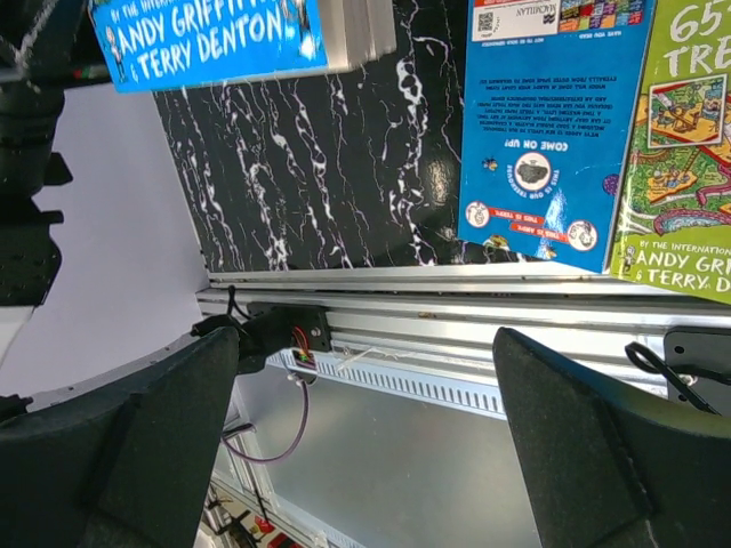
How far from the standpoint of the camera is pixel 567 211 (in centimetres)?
33.4

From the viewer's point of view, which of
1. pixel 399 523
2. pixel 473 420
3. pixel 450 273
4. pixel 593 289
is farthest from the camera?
pixel 399 523

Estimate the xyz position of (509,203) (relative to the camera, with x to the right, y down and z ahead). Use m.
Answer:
(0.115, -0.062, 0.367)

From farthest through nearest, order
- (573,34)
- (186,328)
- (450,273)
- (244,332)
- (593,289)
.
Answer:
(186,328) → (244,332) → (450,273) → (593,289) → (573,34)

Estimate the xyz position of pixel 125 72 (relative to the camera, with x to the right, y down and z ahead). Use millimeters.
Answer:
(-115, -97, 208)

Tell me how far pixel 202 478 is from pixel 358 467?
637mm

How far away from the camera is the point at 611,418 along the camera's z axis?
0.078m

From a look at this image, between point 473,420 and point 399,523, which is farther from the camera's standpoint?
point 399,523

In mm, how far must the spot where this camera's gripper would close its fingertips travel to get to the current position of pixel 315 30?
111

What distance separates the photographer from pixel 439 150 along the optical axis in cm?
42.2

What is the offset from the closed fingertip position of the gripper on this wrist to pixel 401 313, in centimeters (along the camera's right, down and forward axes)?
(3.9, 2.1, 38.0)

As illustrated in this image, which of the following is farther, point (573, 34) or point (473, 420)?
point (473, 420)

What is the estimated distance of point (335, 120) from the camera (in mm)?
500

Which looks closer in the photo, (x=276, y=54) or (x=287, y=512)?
(x=276, y=54)

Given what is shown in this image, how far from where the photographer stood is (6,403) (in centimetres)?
44.1

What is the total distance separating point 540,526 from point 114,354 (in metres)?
0.865

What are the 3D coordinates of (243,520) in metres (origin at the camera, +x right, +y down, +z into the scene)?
(-0.400, 0.764, 1.405)

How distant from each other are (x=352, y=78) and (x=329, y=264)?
0.756ft

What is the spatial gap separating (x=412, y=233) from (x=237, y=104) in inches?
12.92

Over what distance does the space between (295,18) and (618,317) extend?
0.328m

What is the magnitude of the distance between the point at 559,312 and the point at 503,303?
57 millimetres

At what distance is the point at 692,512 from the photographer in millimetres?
61

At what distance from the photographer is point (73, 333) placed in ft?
2.486

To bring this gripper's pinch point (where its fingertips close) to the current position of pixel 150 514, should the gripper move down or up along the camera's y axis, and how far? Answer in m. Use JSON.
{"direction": "down", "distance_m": 0.028}

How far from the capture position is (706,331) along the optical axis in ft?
1.043

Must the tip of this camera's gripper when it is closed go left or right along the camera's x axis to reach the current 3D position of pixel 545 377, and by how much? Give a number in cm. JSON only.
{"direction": "right", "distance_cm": 4.4}

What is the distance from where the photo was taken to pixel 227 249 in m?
0.761
